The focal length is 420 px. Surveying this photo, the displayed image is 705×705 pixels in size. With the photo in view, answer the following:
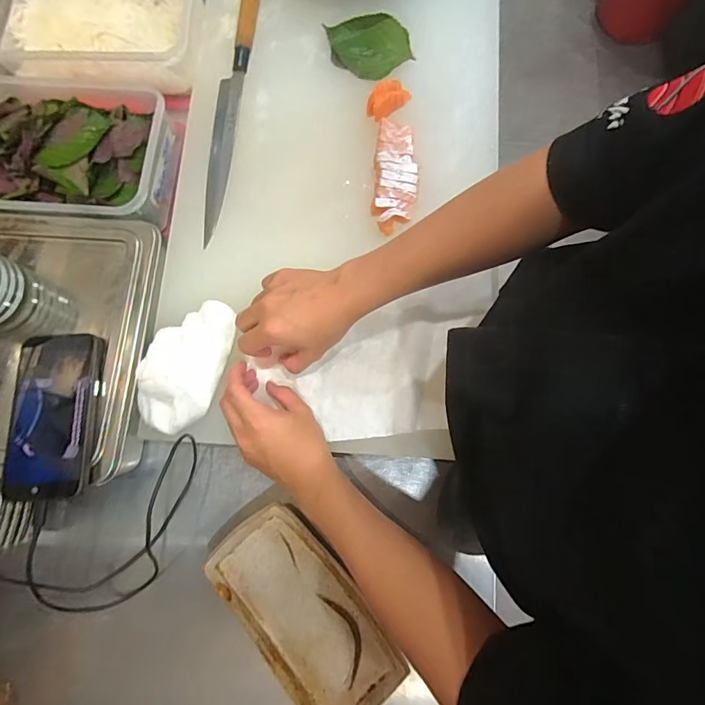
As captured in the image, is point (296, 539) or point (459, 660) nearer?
point (459, 660)

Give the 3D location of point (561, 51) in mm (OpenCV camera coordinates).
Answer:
(776, -1118, 1509)

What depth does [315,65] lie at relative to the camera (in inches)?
21.28

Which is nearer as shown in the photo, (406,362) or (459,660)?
(459,660)

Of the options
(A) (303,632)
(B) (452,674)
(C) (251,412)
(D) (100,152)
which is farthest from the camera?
(D) (100,152)

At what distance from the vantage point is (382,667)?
0.432 m

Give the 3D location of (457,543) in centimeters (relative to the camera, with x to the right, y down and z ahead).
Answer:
(11.7, 21.0, 46.8)

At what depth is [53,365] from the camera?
1.411 feet

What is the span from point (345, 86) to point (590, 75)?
4.831ft

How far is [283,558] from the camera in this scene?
17.93 inches

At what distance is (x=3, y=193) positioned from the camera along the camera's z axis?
1.638 ft

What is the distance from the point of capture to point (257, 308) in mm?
413

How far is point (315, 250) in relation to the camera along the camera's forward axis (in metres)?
0.513

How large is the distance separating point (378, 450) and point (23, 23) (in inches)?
27.81

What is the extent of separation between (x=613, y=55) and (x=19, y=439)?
2.049 metres

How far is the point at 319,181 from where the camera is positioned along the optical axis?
51.4cm

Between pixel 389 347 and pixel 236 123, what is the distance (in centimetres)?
34.6

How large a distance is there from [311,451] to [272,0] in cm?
58.7

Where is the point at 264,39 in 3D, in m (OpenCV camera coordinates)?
(-0.114, -0.410, 0.540)

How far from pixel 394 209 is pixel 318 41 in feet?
0.852

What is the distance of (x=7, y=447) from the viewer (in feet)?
1.366

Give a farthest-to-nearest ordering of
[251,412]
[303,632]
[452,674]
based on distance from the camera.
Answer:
1. [303,632]
2. [251,412]
3. [452,674]

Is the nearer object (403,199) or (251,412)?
(251,412)
